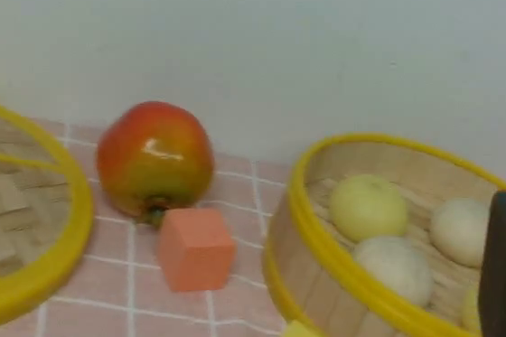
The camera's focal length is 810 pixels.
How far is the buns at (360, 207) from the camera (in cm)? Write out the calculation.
Actual size ≈ 5.3 cm
Edges: (329, 213), (405, 200)
Size in pixels = √((405 - 329)² + (213 - 200)²) = 77 px
Depth = focal length × actual size / size in pixels = 810 × 5.3 / 77 = 55.8 cm
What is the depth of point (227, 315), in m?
0.485
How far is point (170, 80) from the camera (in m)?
0.614
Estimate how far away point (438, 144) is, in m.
0.683
